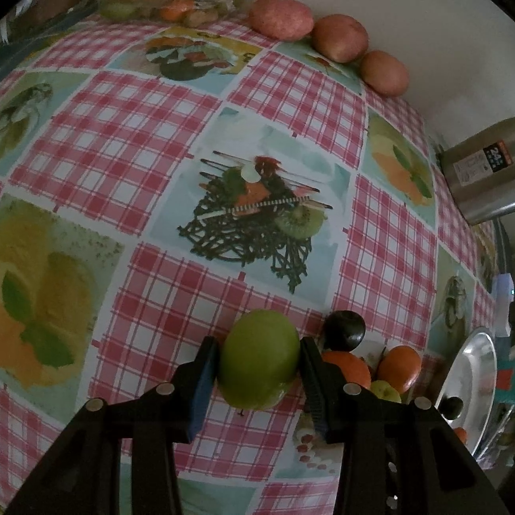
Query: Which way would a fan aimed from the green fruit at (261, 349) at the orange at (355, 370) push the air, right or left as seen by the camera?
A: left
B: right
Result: B
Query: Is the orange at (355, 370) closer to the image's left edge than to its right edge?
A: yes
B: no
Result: B
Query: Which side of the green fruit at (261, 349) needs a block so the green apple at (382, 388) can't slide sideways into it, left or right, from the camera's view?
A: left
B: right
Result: B
